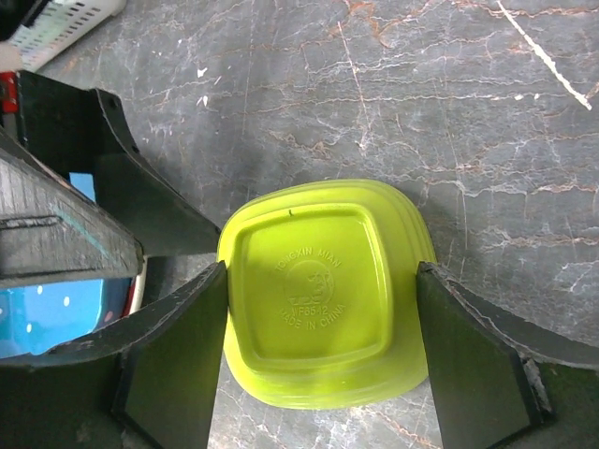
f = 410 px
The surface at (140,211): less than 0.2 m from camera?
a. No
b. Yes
a
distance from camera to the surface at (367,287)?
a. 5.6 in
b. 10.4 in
a
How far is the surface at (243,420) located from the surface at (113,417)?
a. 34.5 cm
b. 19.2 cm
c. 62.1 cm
b
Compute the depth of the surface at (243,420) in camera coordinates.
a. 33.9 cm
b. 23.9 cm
b
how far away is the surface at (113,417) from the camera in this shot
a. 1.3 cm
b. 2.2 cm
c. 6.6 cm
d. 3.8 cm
c
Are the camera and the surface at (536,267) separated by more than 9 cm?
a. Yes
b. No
a
